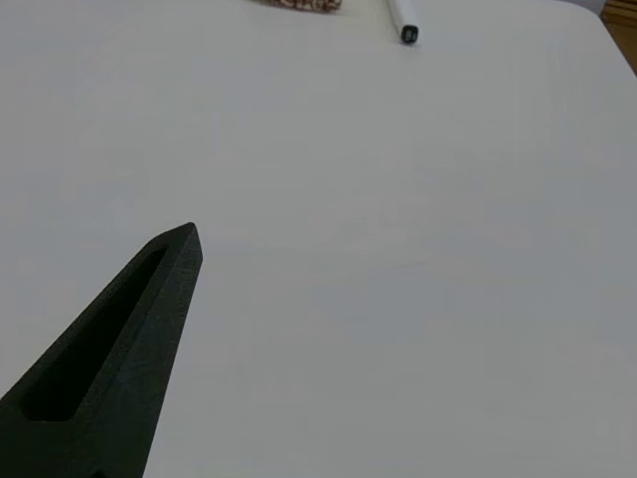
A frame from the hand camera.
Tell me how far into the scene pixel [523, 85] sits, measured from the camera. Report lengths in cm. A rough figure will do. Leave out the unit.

46

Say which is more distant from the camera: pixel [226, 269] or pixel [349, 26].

pixel [349, 26]

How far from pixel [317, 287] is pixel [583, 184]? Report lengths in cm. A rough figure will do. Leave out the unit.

20

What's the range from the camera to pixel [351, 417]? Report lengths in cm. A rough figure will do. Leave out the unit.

21

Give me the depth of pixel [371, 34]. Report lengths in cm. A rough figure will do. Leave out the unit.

49

